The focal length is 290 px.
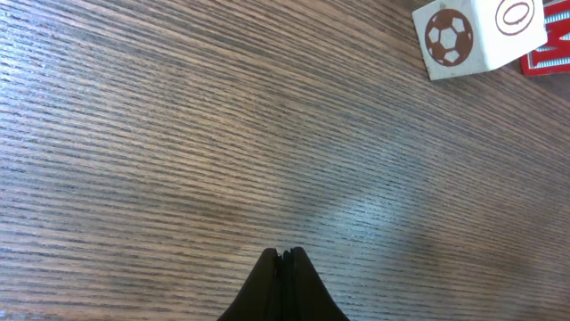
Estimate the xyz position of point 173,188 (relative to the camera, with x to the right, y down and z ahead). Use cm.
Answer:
(-4.0, 1.0, 10.3)

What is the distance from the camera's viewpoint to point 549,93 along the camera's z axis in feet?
0.515

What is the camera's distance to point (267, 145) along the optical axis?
11.2cm

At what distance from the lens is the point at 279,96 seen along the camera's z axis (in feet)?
0.364

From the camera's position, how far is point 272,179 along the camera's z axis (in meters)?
0.114

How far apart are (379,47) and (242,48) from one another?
2.30 inches

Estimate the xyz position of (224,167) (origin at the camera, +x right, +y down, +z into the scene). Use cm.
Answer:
(-2.3, 0.2, 10.8)

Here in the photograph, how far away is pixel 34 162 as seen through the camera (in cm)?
8.9

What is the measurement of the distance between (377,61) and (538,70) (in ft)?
0.289

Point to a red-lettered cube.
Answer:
[550, 49]

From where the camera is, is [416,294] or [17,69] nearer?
[17,69]

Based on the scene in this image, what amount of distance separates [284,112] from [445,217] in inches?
3.89

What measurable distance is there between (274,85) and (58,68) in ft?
0.228

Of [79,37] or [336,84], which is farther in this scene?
[336,84]

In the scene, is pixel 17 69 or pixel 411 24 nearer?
pixel 17 69

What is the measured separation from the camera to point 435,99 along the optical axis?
134 millimetres

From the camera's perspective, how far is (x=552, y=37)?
129 mm

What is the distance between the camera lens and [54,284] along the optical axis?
9.5cm
